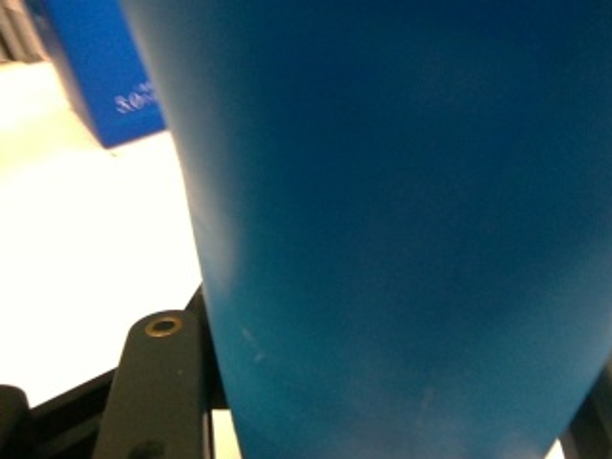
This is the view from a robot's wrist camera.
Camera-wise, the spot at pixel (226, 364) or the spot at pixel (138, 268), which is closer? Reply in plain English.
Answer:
Looks like the spot at pixel (226, 364).
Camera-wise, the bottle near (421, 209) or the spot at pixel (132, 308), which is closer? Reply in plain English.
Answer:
Looks like the bottle near (421, 209).
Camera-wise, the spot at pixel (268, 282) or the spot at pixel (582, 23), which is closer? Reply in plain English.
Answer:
Looks like the spot at pixel (582, 23).
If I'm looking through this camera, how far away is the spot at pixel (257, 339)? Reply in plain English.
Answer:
Close to 0.061 metres.
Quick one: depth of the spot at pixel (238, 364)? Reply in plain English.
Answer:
The depth is 0.068 metres.
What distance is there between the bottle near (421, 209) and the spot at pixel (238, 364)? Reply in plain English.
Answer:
roughly 0.042 metres
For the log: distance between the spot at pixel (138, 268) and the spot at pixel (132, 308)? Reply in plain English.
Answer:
Roughly 0.027 metres in a straight line.
